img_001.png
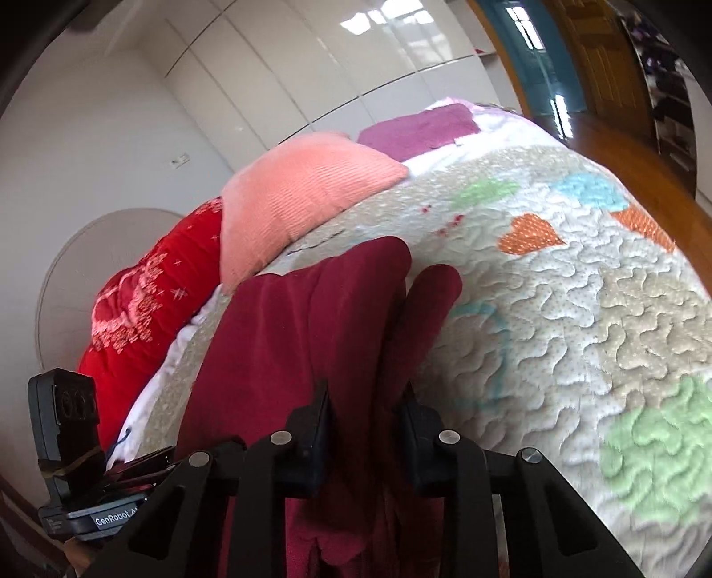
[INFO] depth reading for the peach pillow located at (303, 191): 43 cm
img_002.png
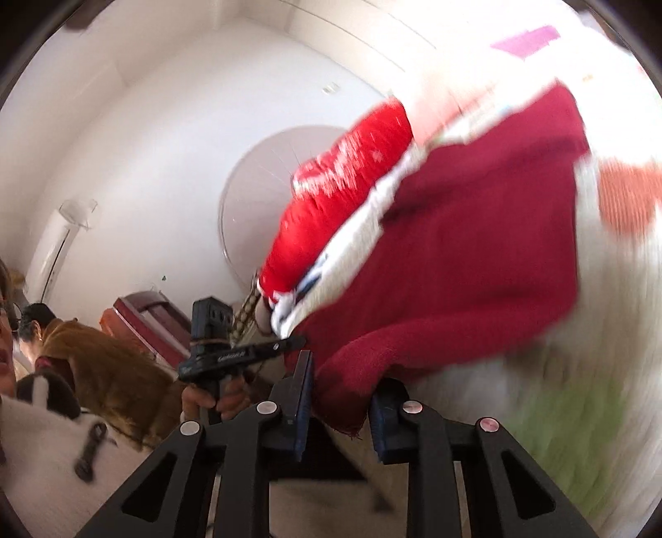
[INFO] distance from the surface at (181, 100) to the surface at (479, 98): 207 cm
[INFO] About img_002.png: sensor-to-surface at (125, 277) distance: 136 cm
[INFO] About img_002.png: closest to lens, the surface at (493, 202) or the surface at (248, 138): The surface at (493, 202)
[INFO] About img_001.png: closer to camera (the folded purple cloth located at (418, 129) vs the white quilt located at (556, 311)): The white quilt
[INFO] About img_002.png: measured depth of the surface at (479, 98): 42 cm
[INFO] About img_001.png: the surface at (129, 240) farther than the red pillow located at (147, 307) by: 67 cm
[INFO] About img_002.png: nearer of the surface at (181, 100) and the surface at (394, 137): The surface at (394, 137)
